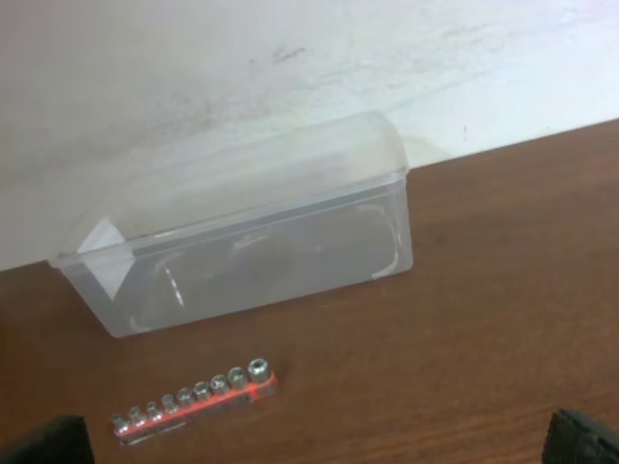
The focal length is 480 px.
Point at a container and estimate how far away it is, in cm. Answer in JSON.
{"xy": [262, 224], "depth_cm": 38.8}
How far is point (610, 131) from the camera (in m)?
0.555
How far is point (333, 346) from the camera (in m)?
0.374
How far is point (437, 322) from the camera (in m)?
0.366
